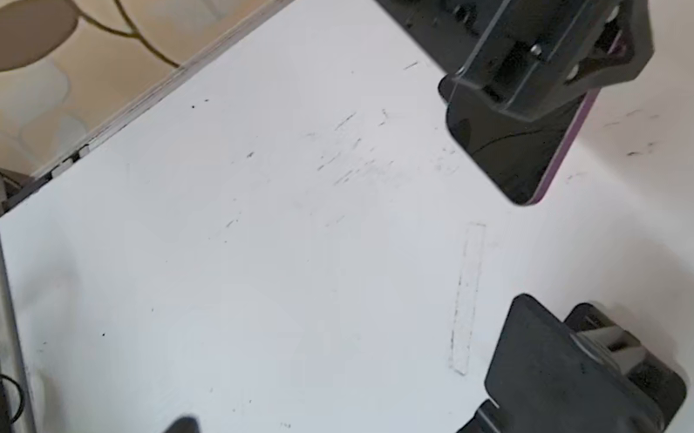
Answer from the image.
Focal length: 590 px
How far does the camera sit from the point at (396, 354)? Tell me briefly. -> Maybe 15.0 inches.
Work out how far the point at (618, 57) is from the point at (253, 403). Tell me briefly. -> It's about 11.8 inches.
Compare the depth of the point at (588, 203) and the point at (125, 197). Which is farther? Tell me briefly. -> I think the point at (125, 197).
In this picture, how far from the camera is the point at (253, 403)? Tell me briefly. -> Estimated at 15.9 inches.
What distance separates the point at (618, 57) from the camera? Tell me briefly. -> It's 8.5 inches away.
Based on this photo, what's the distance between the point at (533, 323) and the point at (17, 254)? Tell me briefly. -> About 17.8 inches.
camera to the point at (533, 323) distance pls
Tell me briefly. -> The camera is 9.6 inches from the point at (533, 323).
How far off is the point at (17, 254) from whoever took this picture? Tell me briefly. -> 20.9 inches or so.
